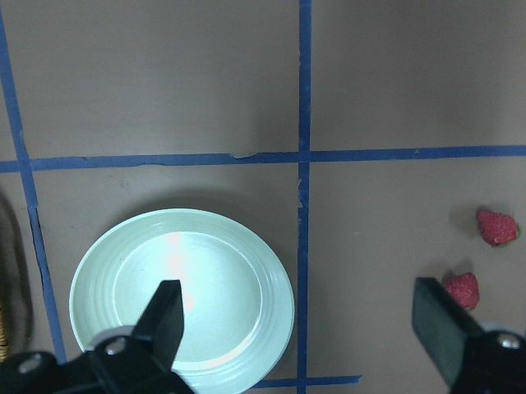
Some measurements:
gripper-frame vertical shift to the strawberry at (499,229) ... down 1.1 inches
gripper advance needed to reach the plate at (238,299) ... 7.3 inches
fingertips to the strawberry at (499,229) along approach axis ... 7.1 inches
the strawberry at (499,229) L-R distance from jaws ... right 7.4 inches
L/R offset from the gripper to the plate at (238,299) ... left 1.8 inches
